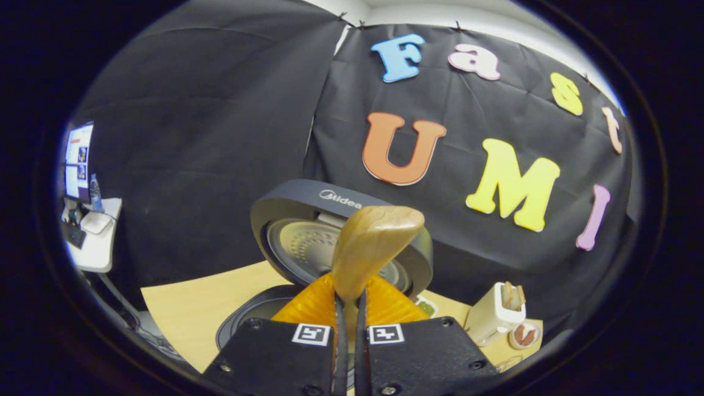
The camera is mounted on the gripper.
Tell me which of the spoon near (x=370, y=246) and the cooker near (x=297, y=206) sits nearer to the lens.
The spoon sits closer.
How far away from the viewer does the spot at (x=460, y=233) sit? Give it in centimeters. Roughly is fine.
65cm from the camera.
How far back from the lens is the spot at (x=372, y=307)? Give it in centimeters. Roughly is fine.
9cm or so.
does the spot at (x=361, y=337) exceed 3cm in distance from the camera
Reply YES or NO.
YES
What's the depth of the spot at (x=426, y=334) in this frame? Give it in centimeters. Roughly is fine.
6cm.
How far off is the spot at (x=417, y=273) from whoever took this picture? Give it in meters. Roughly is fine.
Approximately 0.16m.
